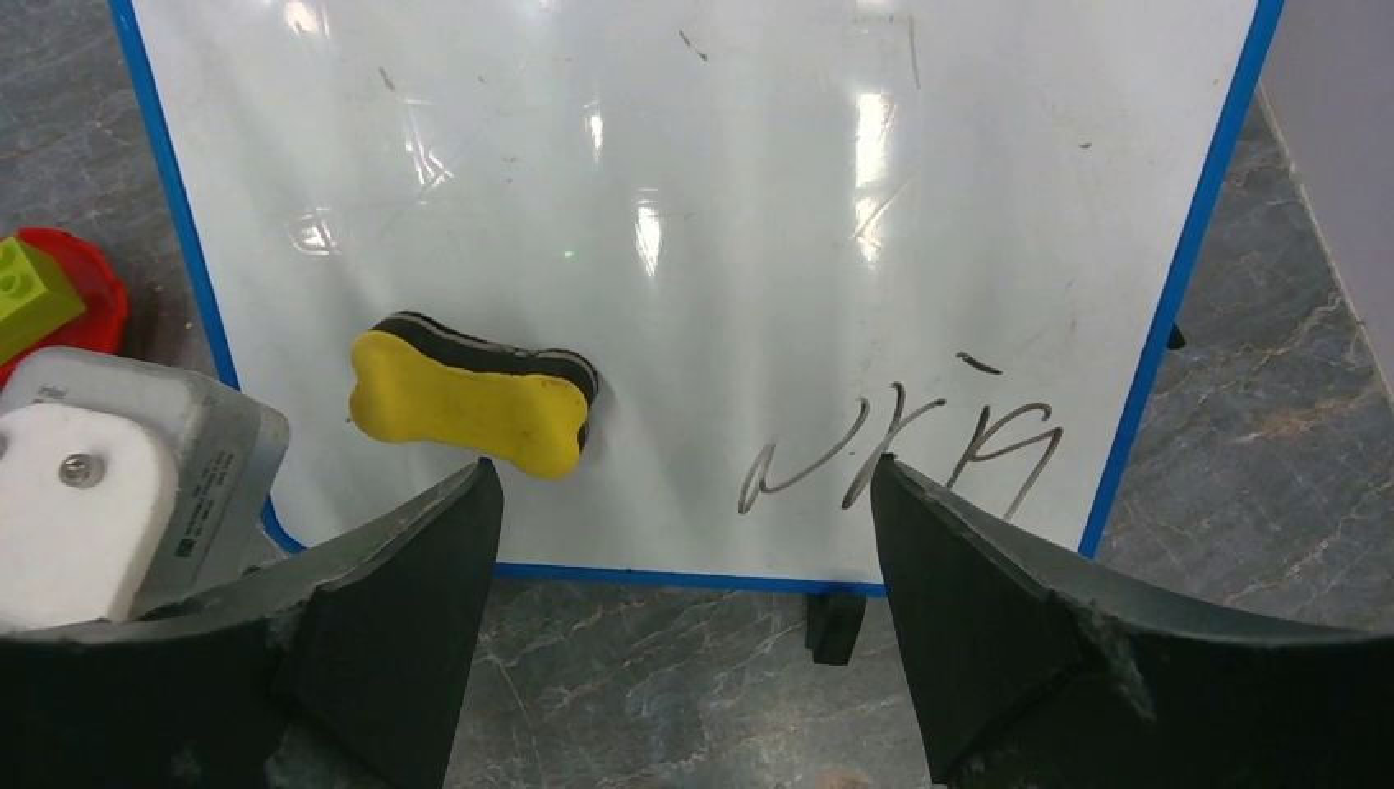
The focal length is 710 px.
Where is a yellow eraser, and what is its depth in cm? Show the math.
Position in the image: (457, 390)
Endpoints: (354, 365), (585, 424)
Apparent size = √((585 - 354)² + (424 - 365)²) = 238 px
Real size ≈ 6.9 cm
Depth = focal length · real size / apparent size = 710 · 6.9 / 238 = 20.6 cm
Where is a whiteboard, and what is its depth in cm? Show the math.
Position in the image: (811, 204)
Endpoints: (199, 296), (1179, 296)
Apparent size = 1179 - 199 = 980 px
Real size ≈ 29.5 cm
Depth = focal length · real size / apparent size = 710 · 29.5 / 980 = 21.4 cm
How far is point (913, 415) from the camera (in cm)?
22.6
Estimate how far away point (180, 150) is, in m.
0.192
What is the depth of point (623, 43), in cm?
18.2
